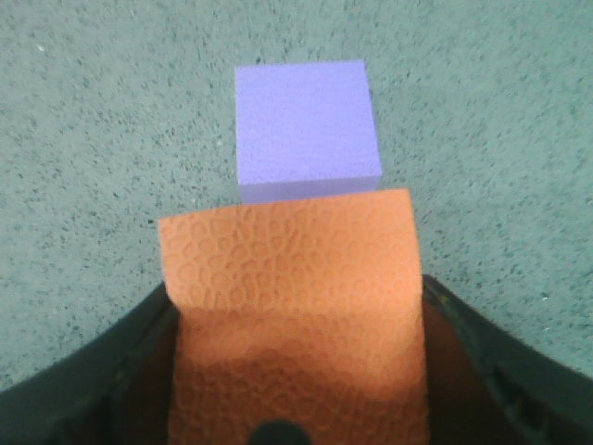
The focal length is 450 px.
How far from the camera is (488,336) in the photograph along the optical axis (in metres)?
0.085

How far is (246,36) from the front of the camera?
29.5 centimetres

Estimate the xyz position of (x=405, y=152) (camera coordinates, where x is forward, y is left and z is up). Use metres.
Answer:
(0.263, -0.063, 0.029)

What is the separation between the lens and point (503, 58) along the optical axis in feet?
0.949

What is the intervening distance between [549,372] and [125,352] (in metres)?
0.070

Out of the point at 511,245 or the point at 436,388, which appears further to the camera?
the point at 511,245

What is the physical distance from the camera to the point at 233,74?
0.283 m

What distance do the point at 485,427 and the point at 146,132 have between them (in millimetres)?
238

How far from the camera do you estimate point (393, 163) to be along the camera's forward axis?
0.260 m

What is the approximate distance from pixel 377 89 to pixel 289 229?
198 millimetres

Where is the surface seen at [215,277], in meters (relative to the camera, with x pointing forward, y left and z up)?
(0.100, 0.018, -0.017)

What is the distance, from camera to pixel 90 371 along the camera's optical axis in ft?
0.240

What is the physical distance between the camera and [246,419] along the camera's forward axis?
0.315 feet

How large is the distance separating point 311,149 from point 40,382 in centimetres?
14.3

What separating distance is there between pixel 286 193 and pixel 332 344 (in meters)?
0.101

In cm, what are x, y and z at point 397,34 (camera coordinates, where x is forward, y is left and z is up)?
(29.6, -6.5, 10.8)

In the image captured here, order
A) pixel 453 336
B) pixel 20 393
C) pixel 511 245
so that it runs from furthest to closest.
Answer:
pixel 511 245 → pixel 453 336 → pixel 20 393

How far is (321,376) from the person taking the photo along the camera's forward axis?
0.099 metres

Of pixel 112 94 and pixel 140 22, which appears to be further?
pixel 140 22

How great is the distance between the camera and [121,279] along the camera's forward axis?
233 mm

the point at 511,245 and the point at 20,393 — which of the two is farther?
the point at 511,245

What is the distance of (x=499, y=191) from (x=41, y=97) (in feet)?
0.895

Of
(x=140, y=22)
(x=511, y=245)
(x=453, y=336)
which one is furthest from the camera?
(x=140, y=22)
